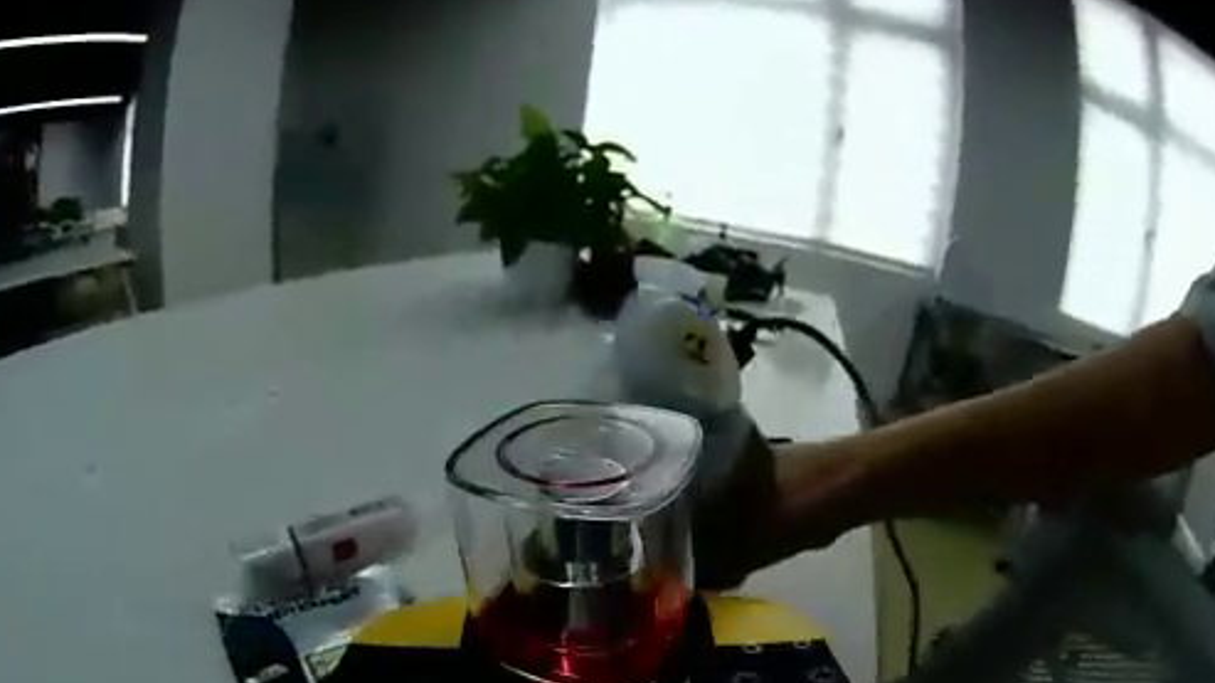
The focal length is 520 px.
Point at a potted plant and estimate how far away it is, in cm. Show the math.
Position in the image: (555, 198)
Opposite edges: (506, 155), (606, 255)
Span in the image = sqrt((606 - 506)**2 + (255 - 155)**2) = 141 px
Physical span ~ 27.6 cm
Depth = focal length * physical span / span in the image = 520 * 27.6 / 141 = 101.8 cm
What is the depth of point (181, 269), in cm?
201.3
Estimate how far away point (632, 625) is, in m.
0.08
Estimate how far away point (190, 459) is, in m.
0.36
